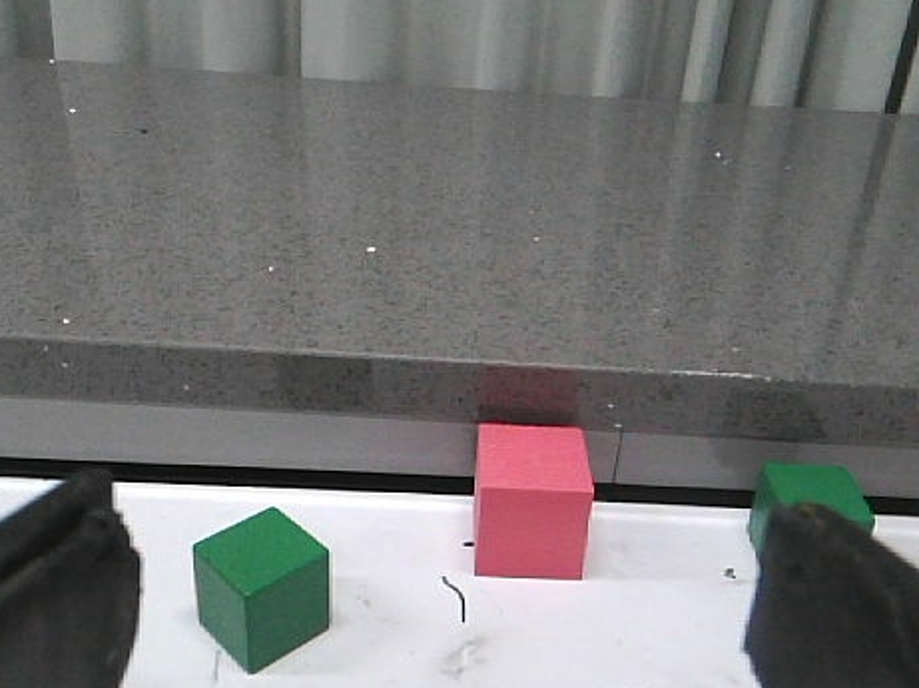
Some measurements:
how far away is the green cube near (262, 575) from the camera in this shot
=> Depth: 454 millimetres.
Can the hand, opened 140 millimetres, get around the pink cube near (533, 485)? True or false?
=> True
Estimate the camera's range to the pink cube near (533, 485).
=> Estimated at 508 millimetres.
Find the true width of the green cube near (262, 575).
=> Just about 71 millimetres.
